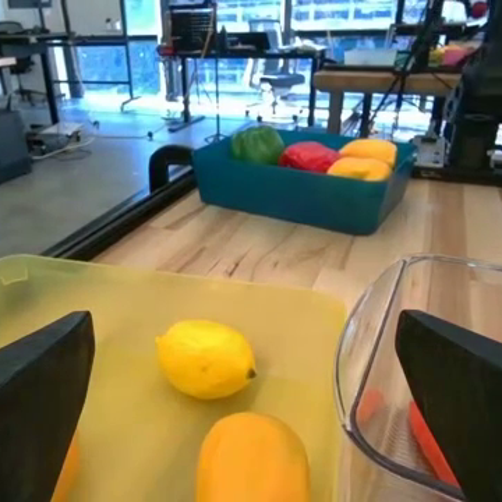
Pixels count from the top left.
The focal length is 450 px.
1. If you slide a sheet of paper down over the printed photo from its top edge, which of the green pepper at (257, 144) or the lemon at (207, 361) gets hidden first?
the green pepper
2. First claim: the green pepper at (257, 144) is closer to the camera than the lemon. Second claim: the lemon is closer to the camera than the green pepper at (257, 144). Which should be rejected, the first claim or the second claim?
the first claim
